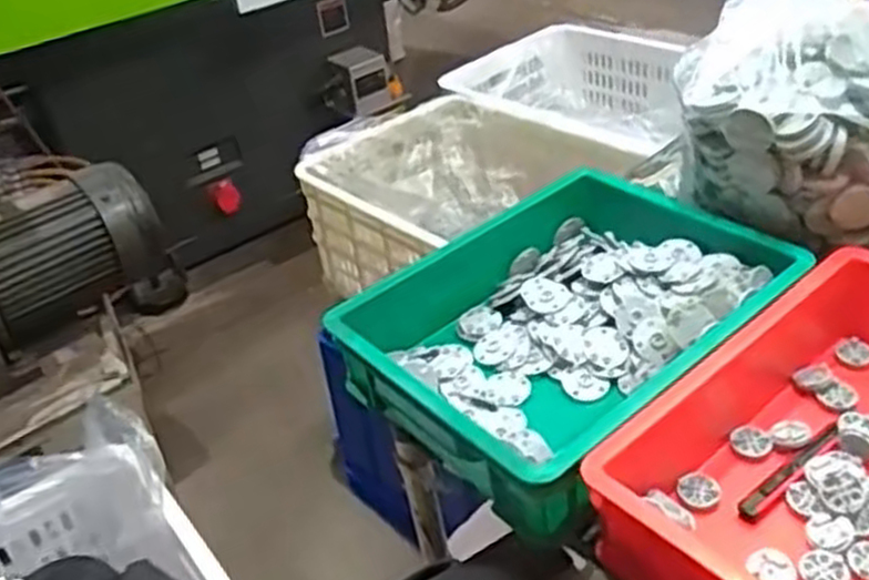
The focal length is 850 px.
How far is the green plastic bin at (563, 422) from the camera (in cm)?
74.2
